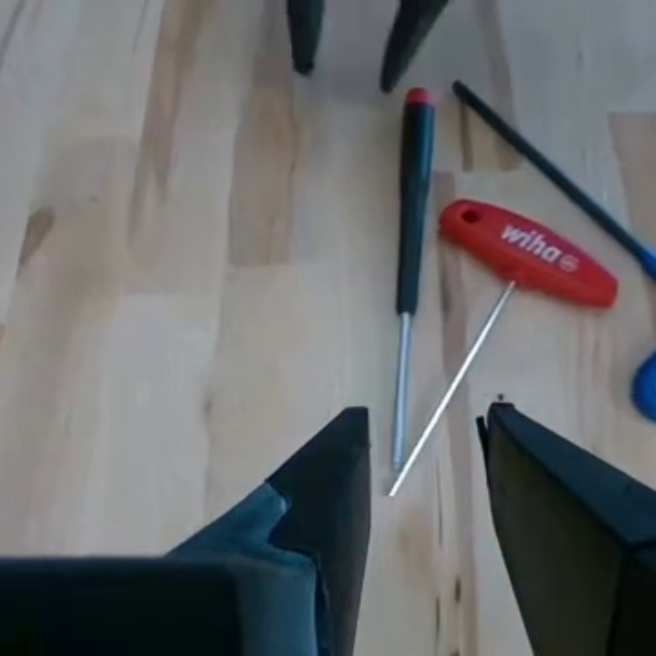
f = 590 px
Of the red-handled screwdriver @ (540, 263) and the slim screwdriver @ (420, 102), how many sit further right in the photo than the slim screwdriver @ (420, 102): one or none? one
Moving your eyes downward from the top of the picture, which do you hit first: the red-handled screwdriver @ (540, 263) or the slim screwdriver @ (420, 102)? the slim screwdriver
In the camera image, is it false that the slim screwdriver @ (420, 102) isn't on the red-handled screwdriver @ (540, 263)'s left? yes
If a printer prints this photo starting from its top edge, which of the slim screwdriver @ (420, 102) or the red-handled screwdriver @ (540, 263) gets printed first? the slim screwdriver
